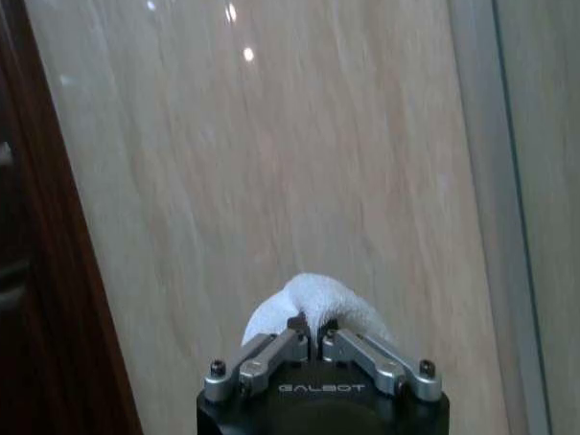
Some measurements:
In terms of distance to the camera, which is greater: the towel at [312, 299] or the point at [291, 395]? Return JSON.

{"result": "towel at [312, 299]"}

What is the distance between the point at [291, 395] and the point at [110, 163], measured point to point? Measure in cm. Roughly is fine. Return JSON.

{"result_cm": 36}

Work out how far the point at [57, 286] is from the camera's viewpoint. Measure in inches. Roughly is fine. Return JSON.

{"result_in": 16}

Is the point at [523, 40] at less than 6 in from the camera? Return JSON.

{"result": false}

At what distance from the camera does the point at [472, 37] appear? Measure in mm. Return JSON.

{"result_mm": 317}

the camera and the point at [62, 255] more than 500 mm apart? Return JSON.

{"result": false}

